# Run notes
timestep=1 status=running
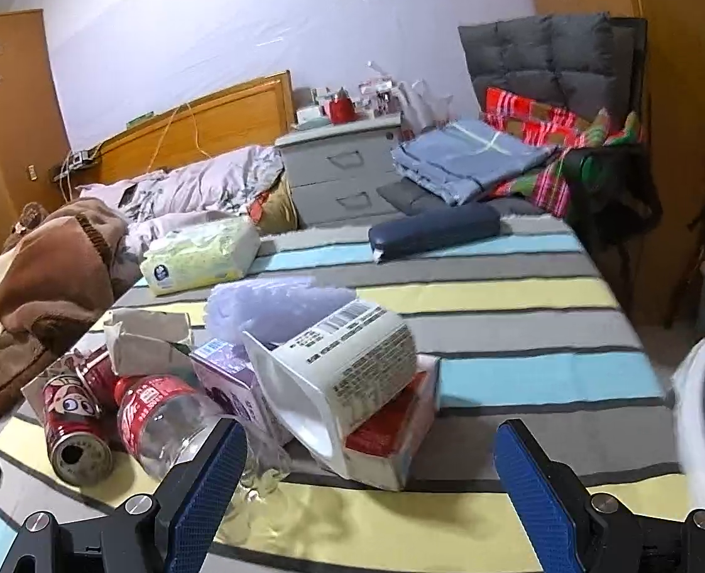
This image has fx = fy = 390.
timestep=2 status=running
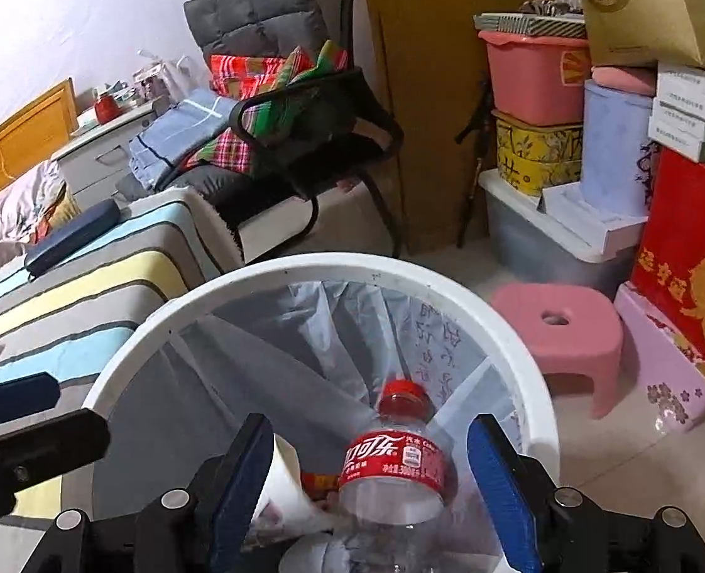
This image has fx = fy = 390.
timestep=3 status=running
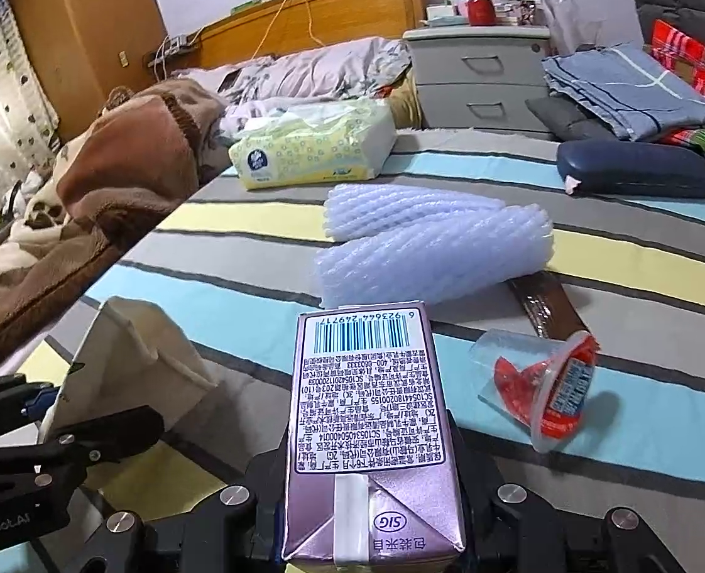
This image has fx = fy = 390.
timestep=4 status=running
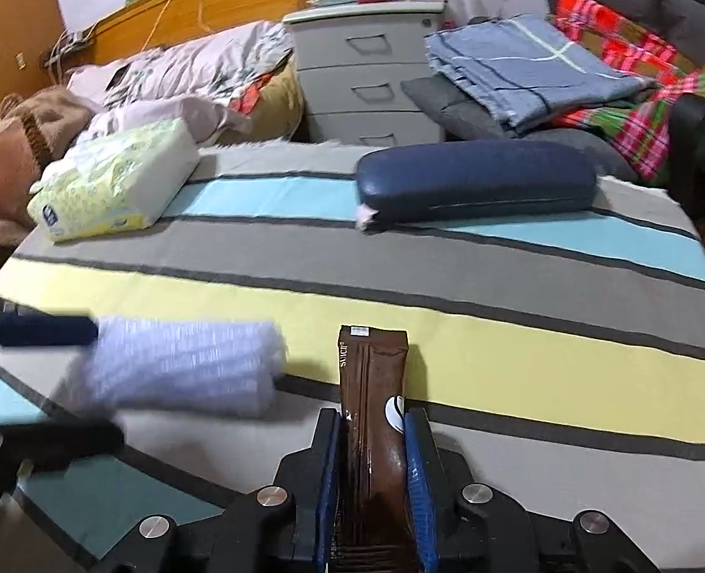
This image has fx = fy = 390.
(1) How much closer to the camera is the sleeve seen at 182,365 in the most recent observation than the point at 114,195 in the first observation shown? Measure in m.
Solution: 1.390m.
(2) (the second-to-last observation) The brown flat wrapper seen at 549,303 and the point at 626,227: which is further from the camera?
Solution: The point at 626,227.
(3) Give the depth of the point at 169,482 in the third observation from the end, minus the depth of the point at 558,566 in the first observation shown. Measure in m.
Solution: 0.134m.
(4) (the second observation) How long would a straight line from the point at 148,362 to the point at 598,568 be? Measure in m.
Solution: 0.236m.
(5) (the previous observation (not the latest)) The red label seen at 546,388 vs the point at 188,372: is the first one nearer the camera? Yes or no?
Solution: Yes.
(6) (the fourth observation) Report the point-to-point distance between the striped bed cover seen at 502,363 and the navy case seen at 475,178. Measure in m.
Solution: 0.107m.
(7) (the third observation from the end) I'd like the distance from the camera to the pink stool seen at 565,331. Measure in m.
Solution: 0.583m.
